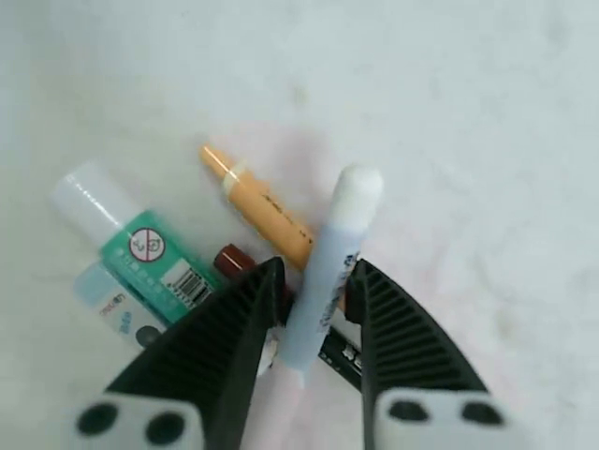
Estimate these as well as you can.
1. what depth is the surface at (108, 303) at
roughly 136 millimeters
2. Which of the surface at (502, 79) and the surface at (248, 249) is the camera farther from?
the surface at (248, 249)
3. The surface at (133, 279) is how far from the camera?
roughly 130 millimeters
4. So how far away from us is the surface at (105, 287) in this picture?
roughly 135 millimeters
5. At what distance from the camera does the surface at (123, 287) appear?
roughly 134 millimeters
